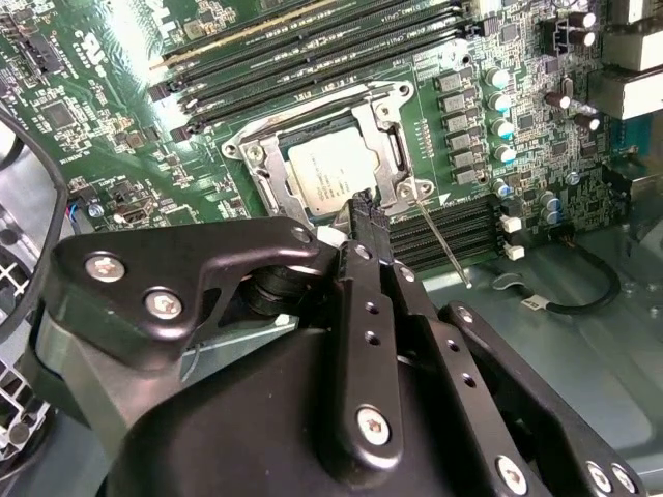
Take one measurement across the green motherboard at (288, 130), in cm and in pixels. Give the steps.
Actual size: about 30.4 cm
Endpoints: (30, 130), (608, 130)
Size in the image = 608 - 30 = 578 px
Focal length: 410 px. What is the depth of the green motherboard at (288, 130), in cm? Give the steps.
Distance = focal length * actual size / size in the image = 410 * 30.4 / 578 = 21.6 cm
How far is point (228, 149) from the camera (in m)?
0.217
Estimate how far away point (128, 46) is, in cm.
18.9
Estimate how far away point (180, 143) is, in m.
0.214
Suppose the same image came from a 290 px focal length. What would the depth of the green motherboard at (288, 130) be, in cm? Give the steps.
Distance = focal length * actual size / size in the image = 290 * 30.4 / 578 = 15.3 cm
